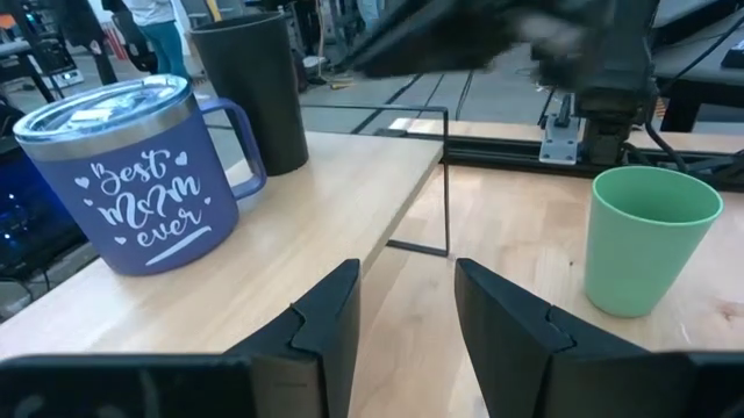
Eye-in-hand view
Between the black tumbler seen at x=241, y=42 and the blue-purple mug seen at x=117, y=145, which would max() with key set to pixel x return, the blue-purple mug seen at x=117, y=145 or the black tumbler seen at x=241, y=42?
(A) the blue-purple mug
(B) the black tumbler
(B)
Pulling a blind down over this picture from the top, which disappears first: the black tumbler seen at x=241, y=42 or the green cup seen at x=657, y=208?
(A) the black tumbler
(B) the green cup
(A)
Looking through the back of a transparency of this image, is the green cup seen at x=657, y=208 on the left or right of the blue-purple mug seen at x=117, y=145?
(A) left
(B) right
(A)
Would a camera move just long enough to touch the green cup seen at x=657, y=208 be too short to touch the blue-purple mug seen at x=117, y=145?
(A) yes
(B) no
(B)
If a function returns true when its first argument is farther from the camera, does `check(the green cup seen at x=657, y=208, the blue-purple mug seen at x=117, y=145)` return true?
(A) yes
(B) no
(A)
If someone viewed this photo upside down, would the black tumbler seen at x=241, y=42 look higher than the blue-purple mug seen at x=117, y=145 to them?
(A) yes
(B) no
(B)
